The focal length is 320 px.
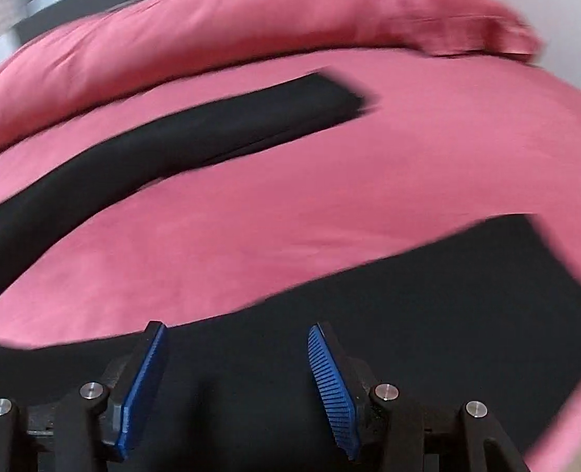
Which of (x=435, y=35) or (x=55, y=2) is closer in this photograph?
(x=435, y=35)

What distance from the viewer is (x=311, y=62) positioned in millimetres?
562

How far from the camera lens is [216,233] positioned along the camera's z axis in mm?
252

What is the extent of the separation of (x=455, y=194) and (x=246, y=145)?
0.22 m

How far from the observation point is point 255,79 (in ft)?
1.69

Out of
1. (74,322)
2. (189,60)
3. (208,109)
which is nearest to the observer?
(74,322)

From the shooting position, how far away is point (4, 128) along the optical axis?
0.46 metres

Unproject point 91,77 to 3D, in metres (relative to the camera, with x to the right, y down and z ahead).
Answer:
(-0.371, -0.315, 0.481)

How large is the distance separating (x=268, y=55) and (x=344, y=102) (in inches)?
12.82

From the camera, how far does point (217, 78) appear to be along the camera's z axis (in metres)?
0.54

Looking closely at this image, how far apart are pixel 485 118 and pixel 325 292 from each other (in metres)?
0.40

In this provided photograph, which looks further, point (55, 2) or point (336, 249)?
point (55, 2)

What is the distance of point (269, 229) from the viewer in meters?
0.25

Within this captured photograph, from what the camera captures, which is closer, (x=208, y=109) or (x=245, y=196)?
(x=245, y=196)

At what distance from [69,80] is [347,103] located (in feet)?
1.72

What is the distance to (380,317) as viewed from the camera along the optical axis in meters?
0.16

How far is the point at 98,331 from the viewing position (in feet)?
0.62

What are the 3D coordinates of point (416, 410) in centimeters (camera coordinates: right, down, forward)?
(3.4, 4.4, 7.0)

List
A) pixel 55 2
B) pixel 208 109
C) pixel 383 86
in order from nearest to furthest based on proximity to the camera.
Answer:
pixel 208 109 < pixel 383 86 < pixel 55 2

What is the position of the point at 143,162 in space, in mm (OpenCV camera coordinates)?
(-155, -80, 312)

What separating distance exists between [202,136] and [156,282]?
0.602 ft

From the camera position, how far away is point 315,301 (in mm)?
178

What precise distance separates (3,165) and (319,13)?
2.333 feet
